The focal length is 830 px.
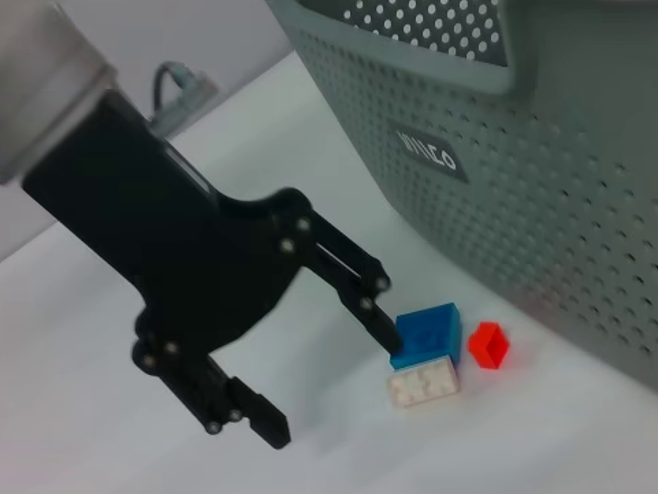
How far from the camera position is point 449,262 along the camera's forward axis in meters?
0.446

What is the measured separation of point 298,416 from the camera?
41.8 cm

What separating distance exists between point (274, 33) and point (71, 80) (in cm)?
52.0

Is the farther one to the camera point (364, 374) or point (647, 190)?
point (364, 374)

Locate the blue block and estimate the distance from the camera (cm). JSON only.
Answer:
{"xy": [428, 330], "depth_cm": 40.2}

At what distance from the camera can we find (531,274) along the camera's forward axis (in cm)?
33.2

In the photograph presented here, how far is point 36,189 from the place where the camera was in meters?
0.279

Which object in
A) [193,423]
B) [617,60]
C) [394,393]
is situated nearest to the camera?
[617,60]

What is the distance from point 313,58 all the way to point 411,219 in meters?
0.107

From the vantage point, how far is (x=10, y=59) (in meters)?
0.254

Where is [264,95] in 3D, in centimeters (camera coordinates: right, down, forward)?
(-5.7, -13.4, 73.2)

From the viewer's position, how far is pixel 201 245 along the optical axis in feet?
0.981

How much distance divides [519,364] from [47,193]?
21.4cm

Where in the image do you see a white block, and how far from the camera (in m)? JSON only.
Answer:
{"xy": [423, 385], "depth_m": 0.383}

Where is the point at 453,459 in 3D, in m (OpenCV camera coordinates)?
(0.053, 0.090, 0.354)

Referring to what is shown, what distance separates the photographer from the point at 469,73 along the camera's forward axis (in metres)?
0.253

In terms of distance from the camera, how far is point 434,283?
1.443ft

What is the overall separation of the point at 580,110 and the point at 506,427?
0.173 m

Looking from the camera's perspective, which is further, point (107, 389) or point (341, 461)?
point (107, 389)
